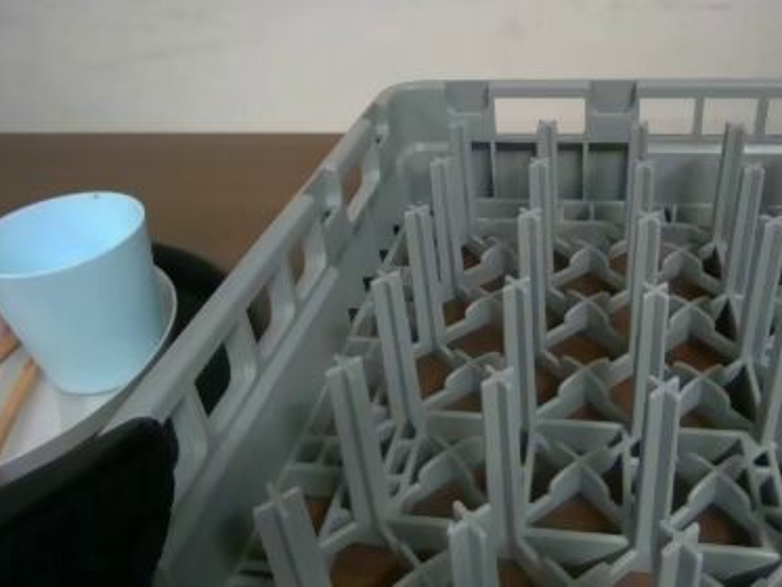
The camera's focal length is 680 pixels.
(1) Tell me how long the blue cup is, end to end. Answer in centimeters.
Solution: ~10.1cm
